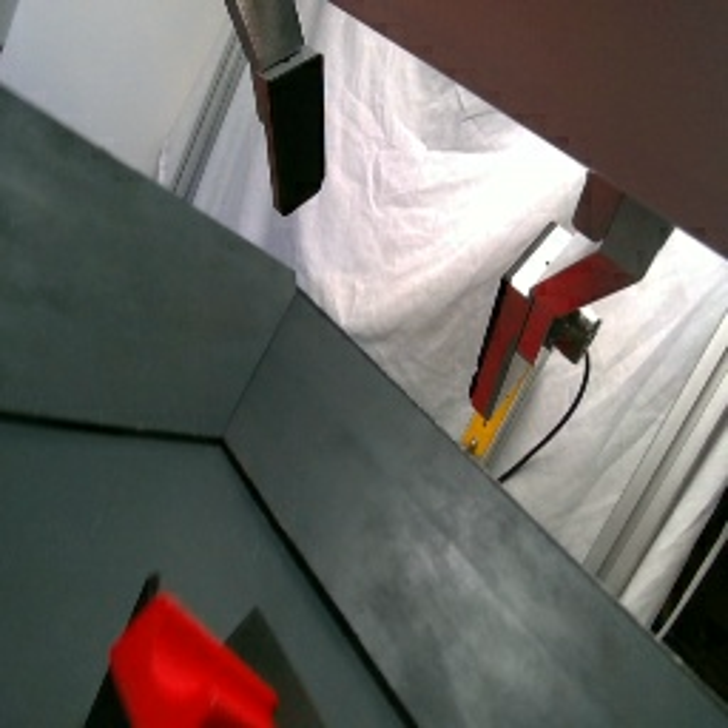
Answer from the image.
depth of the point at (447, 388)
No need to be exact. 25 inches from the camera.
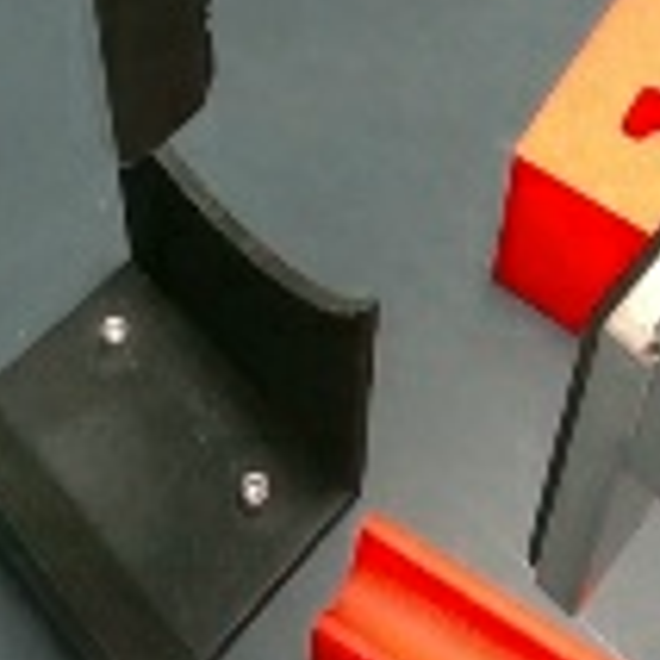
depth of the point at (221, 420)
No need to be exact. 14 inches from the camera.
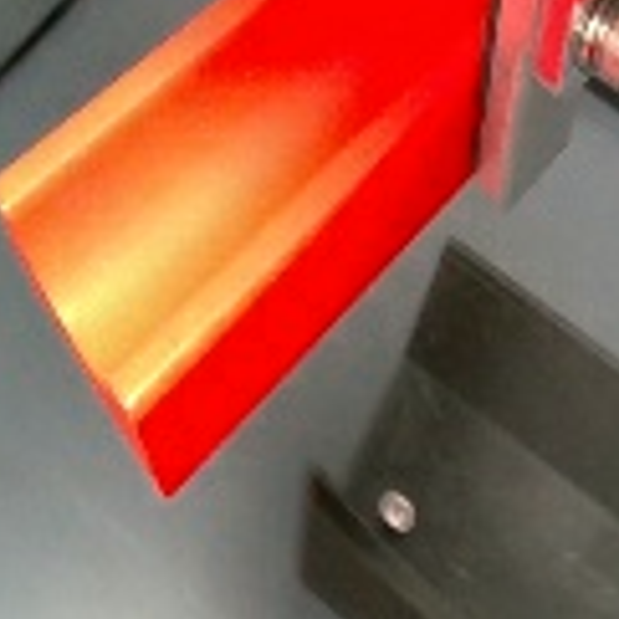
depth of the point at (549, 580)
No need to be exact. 11 inches from the camera.
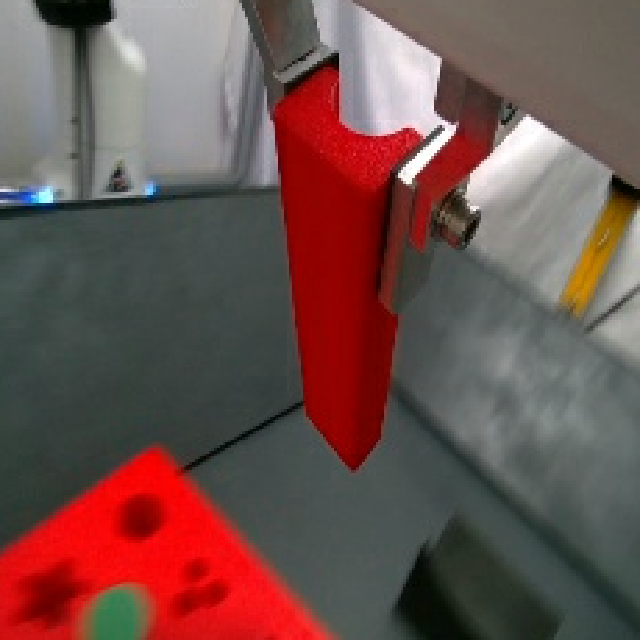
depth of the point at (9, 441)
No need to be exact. 13 inches from the camera.
